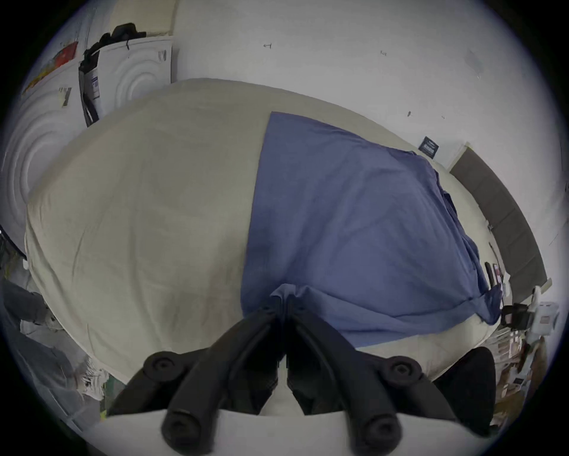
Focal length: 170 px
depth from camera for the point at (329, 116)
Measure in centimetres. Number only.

49.6

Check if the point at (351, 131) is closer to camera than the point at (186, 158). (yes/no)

no

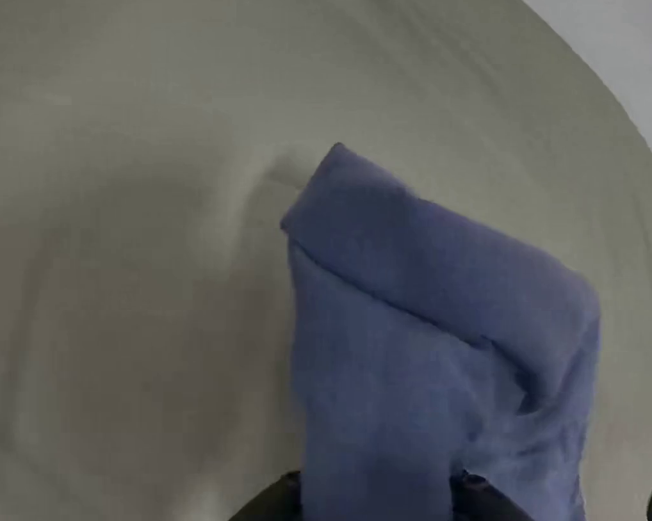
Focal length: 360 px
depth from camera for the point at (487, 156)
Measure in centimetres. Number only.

22.7

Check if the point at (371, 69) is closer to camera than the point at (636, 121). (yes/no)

yes

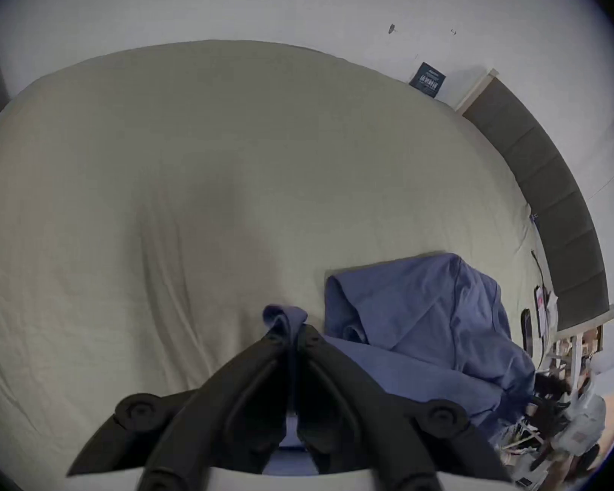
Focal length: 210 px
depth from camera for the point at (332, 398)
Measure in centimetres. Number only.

6.3

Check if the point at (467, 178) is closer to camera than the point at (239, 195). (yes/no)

no

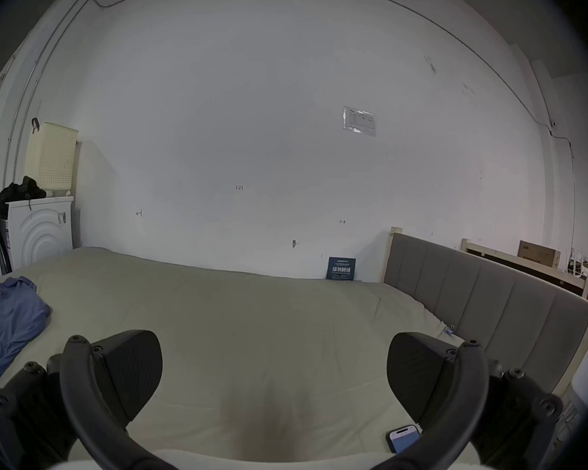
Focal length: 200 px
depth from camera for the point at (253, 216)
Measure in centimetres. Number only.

109.3

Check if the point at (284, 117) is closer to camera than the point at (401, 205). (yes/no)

yes

